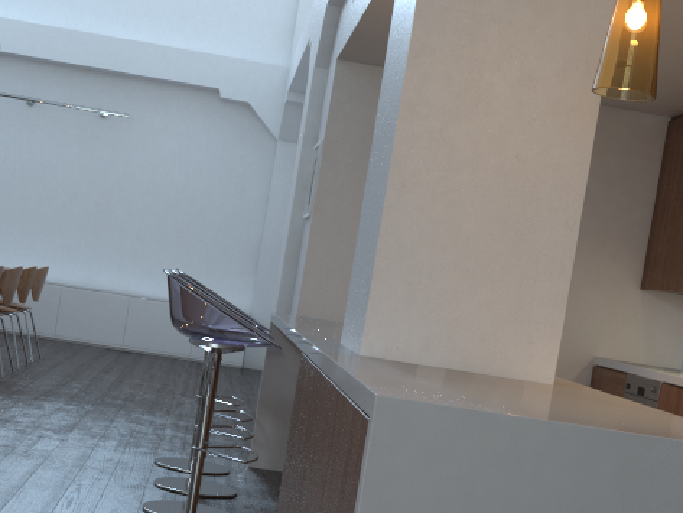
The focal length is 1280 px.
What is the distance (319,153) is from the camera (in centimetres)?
843

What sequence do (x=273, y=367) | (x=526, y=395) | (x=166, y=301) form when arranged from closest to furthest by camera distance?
(x=526, y=395) → (x=273, y=367) → (x=166, y=301)

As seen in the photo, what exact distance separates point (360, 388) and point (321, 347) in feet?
4.02

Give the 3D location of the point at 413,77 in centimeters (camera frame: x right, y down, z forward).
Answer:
(21, -53, 385)

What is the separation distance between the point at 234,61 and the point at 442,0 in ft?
34.5

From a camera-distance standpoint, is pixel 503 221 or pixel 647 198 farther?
pixel 647 198

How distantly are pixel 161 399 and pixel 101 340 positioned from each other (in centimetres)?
440

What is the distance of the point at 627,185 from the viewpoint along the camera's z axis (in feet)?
28.0

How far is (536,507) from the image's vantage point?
2485mm

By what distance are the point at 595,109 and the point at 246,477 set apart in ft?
11.0

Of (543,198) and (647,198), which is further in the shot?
(647,198)

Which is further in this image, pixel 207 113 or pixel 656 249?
pixel 207 113

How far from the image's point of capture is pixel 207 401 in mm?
4736

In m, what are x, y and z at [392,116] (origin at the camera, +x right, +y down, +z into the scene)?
(0.16, -0.43, 4.00)

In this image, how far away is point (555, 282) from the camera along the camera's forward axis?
12.8ft

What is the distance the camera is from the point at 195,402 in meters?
9.82

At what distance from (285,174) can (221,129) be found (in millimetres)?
919

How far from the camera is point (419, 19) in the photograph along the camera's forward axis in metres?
3.86

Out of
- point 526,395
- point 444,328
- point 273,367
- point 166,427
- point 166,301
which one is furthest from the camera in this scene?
point 166,301

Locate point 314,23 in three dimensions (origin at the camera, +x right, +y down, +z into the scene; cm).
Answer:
(-21, -180, 1006)

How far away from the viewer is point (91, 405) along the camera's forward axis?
861cm

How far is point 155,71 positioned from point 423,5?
10563mm

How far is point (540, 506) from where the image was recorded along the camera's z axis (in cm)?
249
